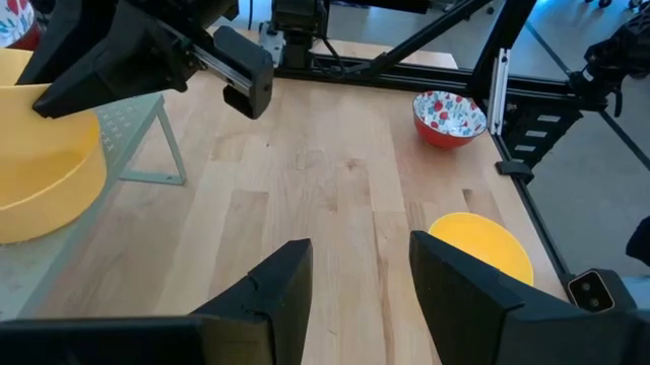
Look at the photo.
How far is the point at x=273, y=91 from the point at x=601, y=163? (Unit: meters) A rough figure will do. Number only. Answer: 2.08
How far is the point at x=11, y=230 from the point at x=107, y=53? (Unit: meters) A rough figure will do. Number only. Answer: 0.13
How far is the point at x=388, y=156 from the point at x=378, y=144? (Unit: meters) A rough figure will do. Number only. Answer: 0.03
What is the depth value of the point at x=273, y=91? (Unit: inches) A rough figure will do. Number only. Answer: 23
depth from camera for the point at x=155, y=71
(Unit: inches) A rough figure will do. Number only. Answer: 8
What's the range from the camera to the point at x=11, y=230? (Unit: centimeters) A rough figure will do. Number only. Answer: 20
